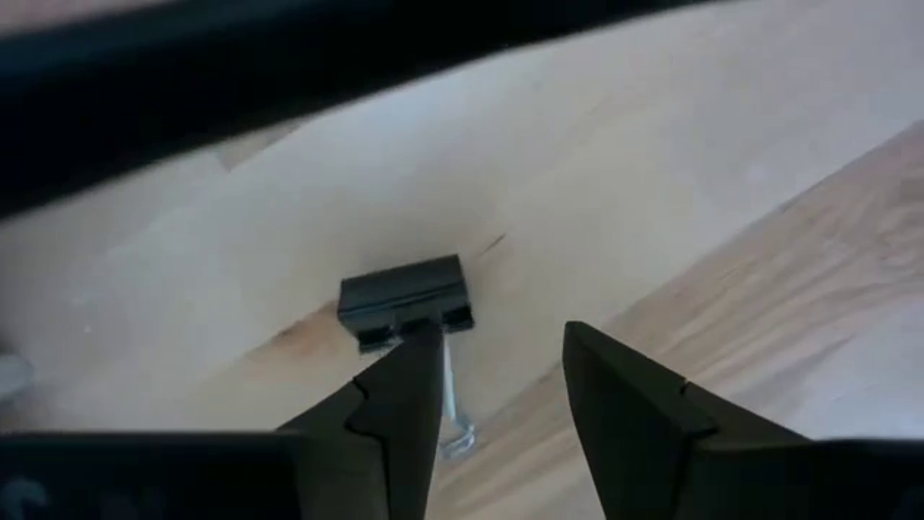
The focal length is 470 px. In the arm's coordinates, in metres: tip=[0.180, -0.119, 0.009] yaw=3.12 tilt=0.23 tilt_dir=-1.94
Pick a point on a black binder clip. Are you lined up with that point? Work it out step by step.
Black binder clip: pixel (407, 301)
Spot straight below the gripper: (495, 321)
Error right in the picture ~ -0.024 m
Error up in the picture ~ 0.008 m
Picture right, in the arm's axes = (cos(yaw), sin(yaw)) = (cos(3.12), sin(3.12)) = (-1.000, 0.022)
Picture up, in the arm's axes = (-sin(yaw), cos(yaw)) = (-0.022, -1.000)
Move = error right * picture right + error up * picture up = -0.024 * (-1.000, 0.022) + 0.008 * (-0.022, -1.000) = (0.024, -0.009) m
Goal = tip + move = (0.180, -0.119) + (0.024, -0.009) = (0.204, -0.128) m
Length of the move = sqrt(0.024**2 + (-0.009)**2) = 0.026 m
Lined up (within 0.02 m)? 0.026 >= 0.02, so no
